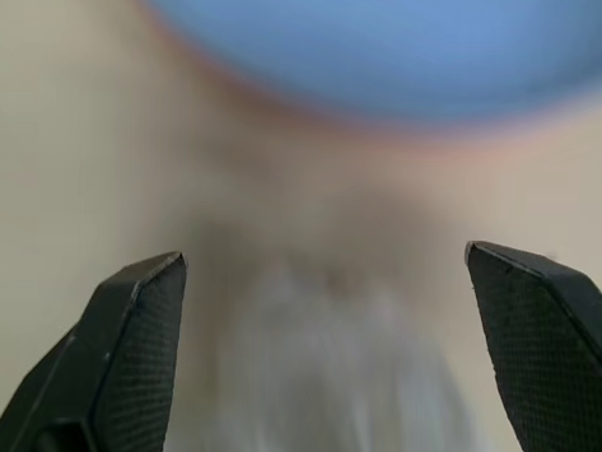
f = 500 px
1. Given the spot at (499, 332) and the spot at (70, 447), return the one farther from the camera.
spot at (499, 332)
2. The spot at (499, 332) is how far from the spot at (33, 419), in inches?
3.0
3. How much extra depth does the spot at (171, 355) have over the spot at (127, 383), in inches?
0.8
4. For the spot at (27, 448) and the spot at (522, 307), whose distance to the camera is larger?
spot at (522, 307)
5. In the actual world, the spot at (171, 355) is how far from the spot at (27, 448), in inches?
1.3
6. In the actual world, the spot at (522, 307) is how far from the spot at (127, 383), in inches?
2.4
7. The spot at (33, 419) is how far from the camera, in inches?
2.3
